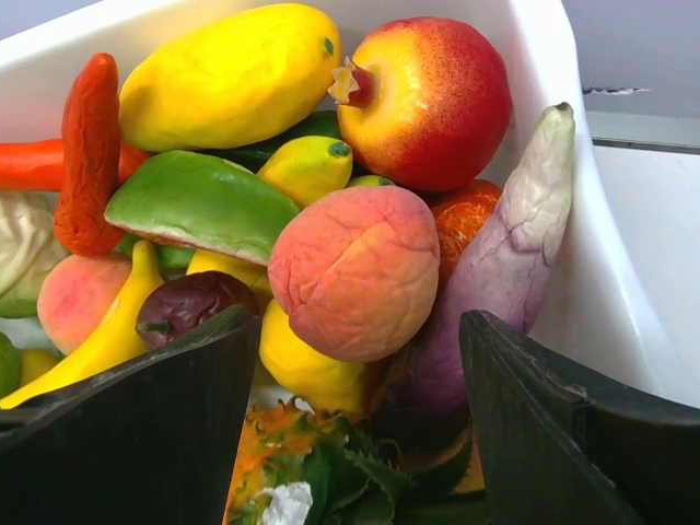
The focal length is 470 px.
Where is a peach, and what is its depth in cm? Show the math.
Location: (353, 261)
Opposite edges: (353, 187), (353, 361)
Size in the image = 361 - 187 = 174 px
Real size ~ 6.2 cm
Distance from the camera = focal length * real size / size in the image = 470 * 6.2 / 174 = 16.7 cm
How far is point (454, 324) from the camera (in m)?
0.173
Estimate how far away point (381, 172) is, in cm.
20.3
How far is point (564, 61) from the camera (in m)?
0.153
